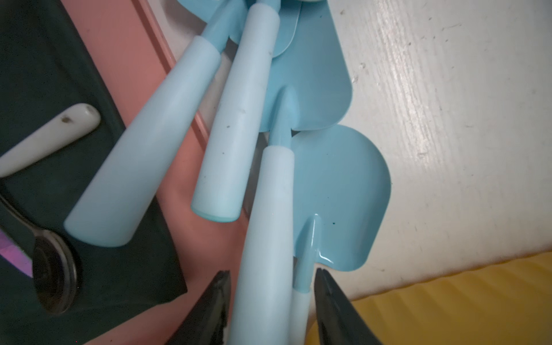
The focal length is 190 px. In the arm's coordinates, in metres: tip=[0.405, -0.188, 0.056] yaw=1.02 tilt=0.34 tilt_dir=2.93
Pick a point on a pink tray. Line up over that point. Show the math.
Pink tray: pixel (118, 28)
Spot straight below the gripper: (272, 277)
Error right in the picture ≈ -0.102 m
Error up in the picture ≈ 0.128 m
Picture right, in the arm's axes = (cos(yaw), sin(yaw)) = (cos(1.02), sin(1.02)) = (0.523, 0.852)
Picture up, in the arm's axes = (-sin(yaw), cos(yaw)) = (-0.852, 0.523)
Move = error right · picture right + error up · picture up = -0.102 · (0.523, 0.852) + 0.128 · (-0.852, 0.523) = (-0.162, -0.020) m
Target = tip + move = (0.405, -0.188) + (-0.162, -0.020) = (0.243, -0.208) m
Distance to move = √((-0.162)² + (-0.020)²) = 0.163 m
Lined up before moving (within 0.02 m)? 0.163 ≥ 0.02, so no
